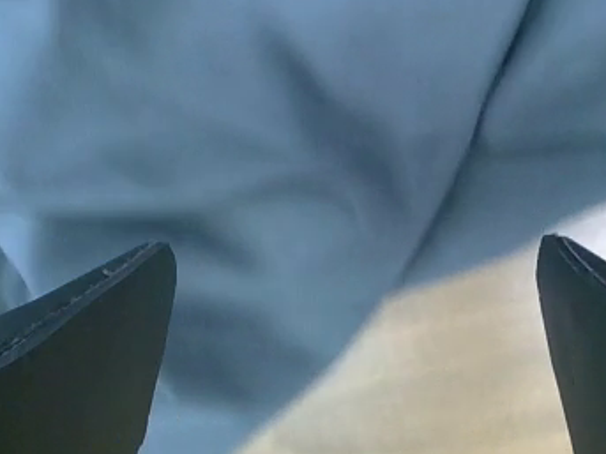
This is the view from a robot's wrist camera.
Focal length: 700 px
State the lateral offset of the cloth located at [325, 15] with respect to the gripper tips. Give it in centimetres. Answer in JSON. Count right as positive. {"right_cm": -1.1}
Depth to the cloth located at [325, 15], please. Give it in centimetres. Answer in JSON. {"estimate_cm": 21.9}
